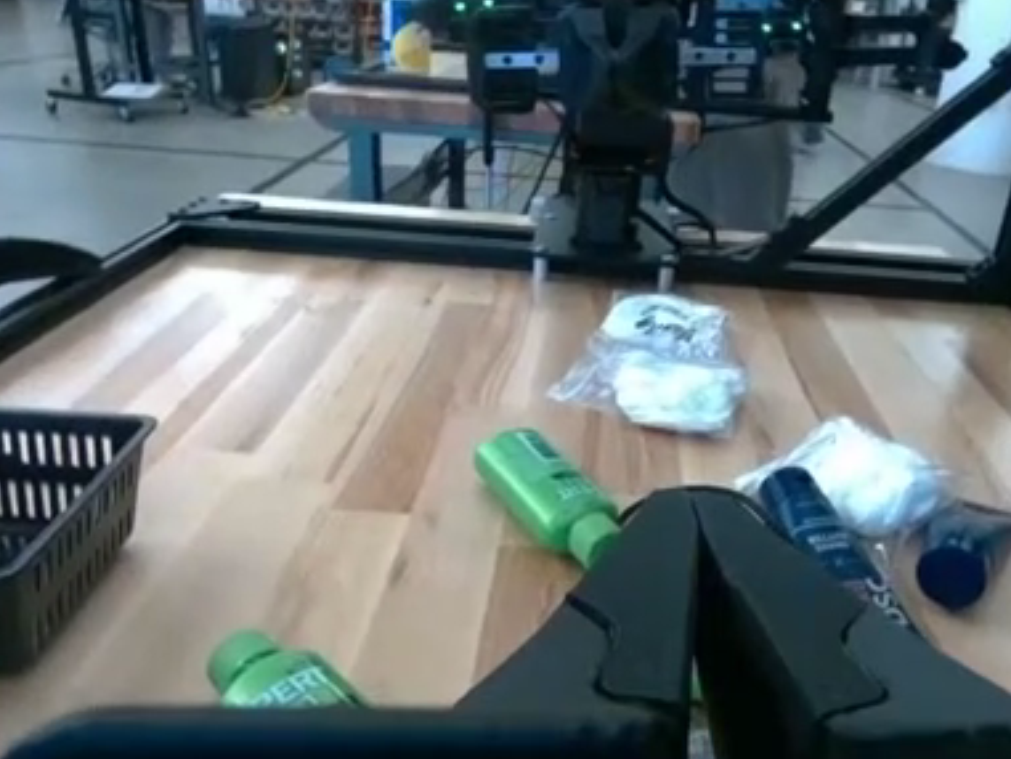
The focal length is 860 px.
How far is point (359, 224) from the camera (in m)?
0.80
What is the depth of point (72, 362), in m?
0.53
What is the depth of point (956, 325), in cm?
70.2
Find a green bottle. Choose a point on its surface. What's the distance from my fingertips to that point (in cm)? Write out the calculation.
Where the fingertips would meet: at (687, 548), depth ≈ 11.0 cm
Green bottle: at (558, 505), depth ≈ 38.2 cm
Ahead = object depth - fingertip depth = 38.2 - 11.0 = 27.2 cm
Right of the fingertips ≈ -3.2 cm
Down from the fingertips ≈ 2.9 cm
Distance = sqrt(ahead^2 + right^2 + down^2) = sqrt(27.2^2 + (-3.2)^2 + 2.9^2) = 27.5 cm
